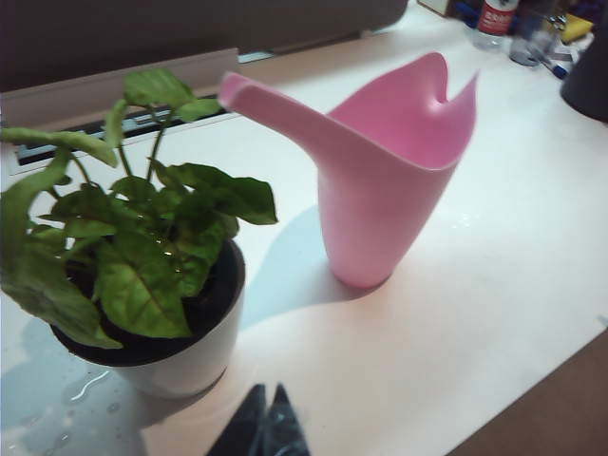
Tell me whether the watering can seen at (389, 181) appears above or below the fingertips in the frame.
above
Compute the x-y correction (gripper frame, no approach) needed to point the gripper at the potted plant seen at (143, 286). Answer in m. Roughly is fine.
0.08 meters to the left, then 0.05 meters down
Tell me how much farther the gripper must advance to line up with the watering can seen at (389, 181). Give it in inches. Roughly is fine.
approx. 9 inches
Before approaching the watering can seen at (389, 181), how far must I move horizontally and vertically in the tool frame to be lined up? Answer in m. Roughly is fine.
0.06 meters to the right, then 0.04 meters down
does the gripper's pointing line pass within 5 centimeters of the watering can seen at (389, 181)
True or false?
false
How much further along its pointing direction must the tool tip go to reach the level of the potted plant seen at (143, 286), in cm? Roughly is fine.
approx. 12 centimeters
